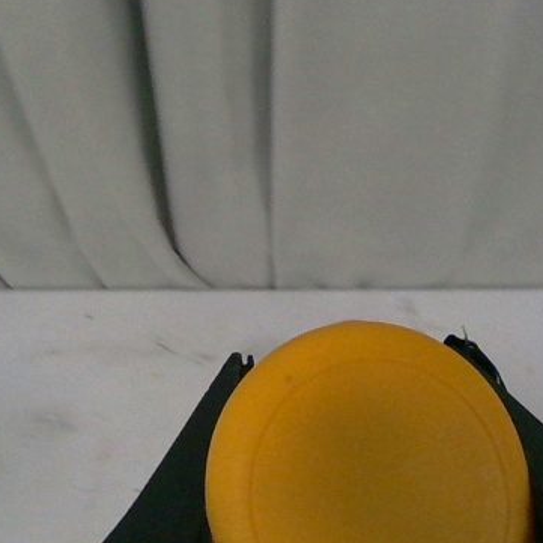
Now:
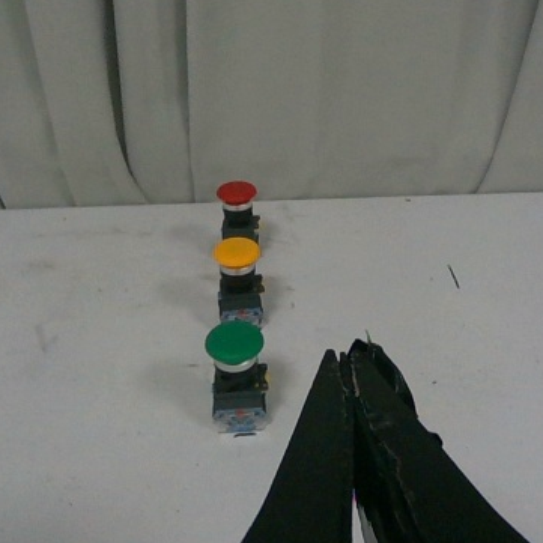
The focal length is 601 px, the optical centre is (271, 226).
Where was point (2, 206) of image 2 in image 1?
[5, 286]
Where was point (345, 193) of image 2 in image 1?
[503, 284]
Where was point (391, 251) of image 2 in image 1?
out of view
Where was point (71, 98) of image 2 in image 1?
[84, 168]
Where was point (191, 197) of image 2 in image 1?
[271, 285]
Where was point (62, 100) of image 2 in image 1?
[70, 170]
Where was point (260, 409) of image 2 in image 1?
out of view
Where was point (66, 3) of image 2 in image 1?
[61, 29]
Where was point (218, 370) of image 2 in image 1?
out of view
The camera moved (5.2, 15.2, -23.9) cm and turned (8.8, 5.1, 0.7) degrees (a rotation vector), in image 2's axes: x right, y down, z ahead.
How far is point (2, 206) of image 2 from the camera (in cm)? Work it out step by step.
Same point in image 1: (5, 286)
Lens distortion: small
With the camera's turn undone = (5, 286) rotated by (-8.8, -5.1, -0.7) degrees = (-69, 390)
Shift in y = 390 − 206 = 184 px
Pixels from centre = 390 − 226 = 164 px
Depth = (focal length × move down − pixels from centre × move ahead) ÷ shift = (601 × 15.2 − 164 × (-23.9)) ÷ 184 = (9135.2 − (-3919.6)) ÷ 184 = 13054.8 ÷ 184 = 71.0 cm
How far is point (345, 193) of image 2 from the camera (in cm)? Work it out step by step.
Same point in image 1: (503, 284)
Lens distortion: small
With the camera's turn undone = (503, 284) rotated by (-8.8, -5.1, -0.7) degrees = (450, 374)
Shift in y = 374 − 193 = 181 px
Pixels from centre = 374 − 226 = 148 px
Depth = (focal length × move down − pixels from centre × move ahead) ÷ shift = (601 × 15.2 − 148 × (-23.9)) ÷ 181 = (9135.2 − (-3537.2)) ÷ 181 = 12672.4 ÷ 181 = 70.0 cm
